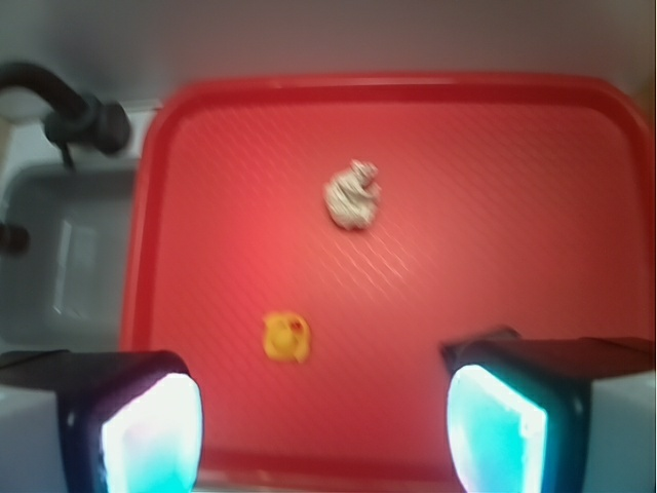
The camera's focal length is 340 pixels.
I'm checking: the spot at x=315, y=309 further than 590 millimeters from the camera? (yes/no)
no

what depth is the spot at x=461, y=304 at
That's 23.6 centimeters.

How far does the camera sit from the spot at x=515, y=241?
Maybe 24.0 centimeters.

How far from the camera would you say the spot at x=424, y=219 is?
I'd estimate 24.7 centimeters.

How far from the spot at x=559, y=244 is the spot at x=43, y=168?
Somewhere around 44.3 centimeters.

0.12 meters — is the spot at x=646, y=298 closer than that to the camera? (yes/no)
no

